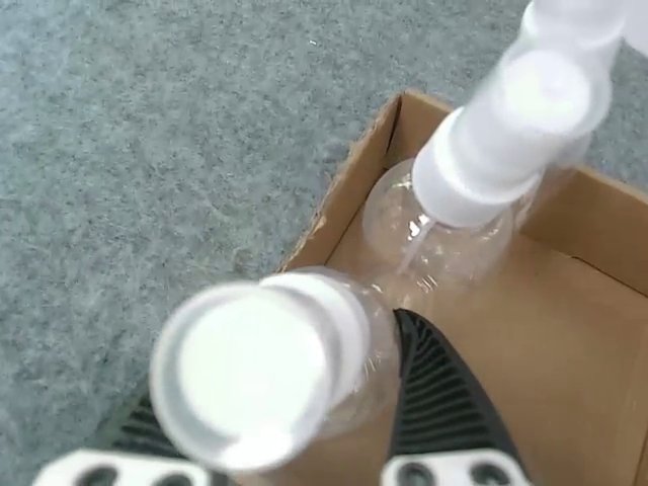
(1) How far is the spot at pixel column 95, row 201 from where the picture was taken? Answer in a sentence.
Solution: I'd say 26.0 centimeters.
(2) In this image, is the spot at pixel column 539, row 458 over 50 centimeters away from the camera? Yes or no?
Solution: no
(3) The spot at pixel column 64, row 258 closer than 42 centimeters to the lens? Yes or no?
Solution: yes
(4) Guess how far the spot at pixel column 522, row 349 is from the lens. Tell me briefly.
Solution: Looks like 24.2 centimeters.
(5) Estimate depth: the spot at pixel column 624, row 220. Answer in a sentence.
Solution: The spot at pixel column 624, row 220 sits about 22.4 centimeters away.
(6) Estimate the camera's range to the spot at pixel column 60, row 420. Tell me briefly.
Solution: 21.1 centimeters from the camera.
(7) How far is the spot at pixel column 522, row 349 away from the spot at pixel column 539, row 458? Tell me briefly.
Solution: Somewhere around 5.2 centimeters.
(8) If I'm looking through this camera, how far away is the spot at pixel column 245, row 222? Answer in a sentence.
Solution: I'd say 26.4 centimeters.
